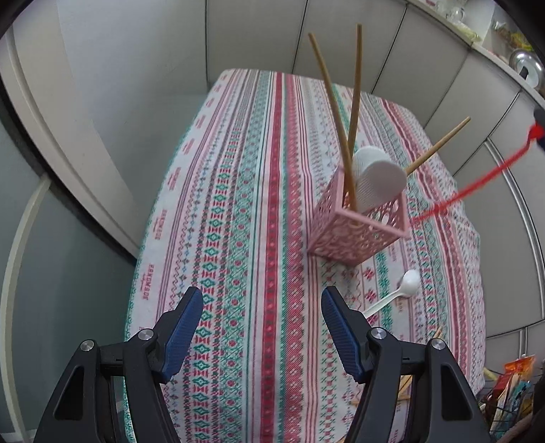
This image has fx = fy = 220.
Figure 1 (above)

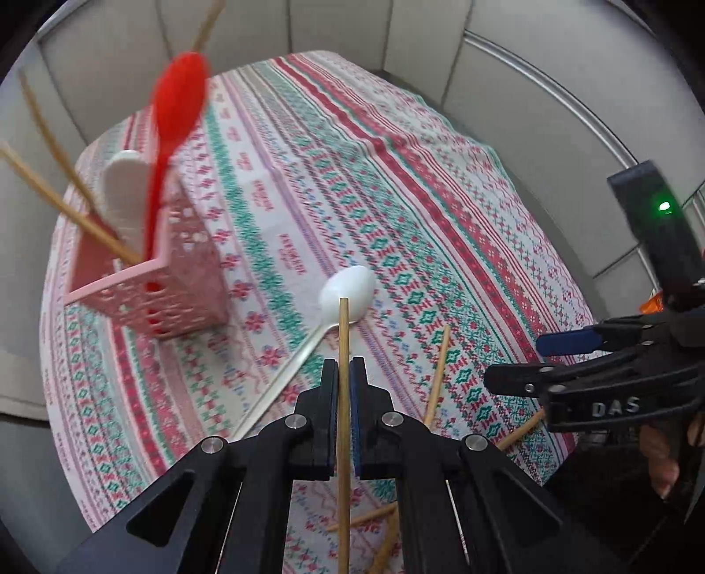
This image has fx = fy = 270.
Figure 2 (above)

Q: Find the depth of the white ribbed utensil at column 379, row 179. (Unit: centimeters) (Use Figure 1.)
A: 19.1
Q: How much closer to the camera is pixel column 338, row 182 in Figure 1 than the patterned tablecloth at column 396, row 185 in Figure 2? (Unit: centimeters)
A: 6.5
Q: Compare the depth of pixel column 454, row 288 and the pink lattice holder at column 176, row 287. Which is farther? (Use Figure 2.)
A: pixel column 454, row 288
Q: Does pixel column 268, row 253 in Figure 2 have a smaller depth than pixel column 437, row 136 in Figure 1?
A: Yes.
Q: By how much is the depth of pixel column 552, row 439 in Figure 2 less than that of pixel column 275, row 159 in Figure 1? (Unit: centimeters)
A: 16.2
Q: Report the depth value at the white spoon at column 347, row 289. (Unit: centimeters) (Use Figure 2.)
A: 19.3
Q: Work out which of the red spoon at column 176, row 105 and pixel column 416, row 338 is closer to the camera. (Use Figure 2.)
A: red spoon at column 176, row 105
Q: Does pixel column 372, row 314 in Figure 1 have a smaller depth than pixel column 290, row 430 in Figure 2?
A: No.
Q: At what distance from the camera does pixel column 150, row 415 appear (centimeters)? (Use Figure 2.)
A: 15.6
